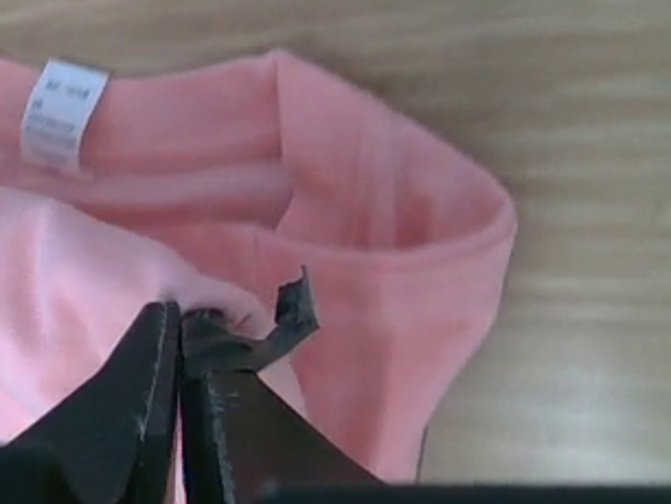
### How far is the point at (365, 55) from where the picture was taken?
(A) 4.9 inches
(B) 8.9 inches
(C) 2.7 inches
(B)

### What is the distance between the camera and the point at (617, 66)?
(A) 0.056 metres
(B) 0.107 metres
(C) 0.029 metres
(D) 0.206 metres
(D)

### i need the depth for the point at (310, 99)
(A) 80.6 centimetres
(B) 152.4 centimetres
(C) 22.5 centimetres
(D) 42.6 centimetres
(C)

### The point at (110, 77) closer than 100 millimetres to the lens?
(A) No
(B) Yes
(A)

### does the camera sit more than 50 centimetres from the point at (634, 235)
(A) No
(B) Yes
(A)

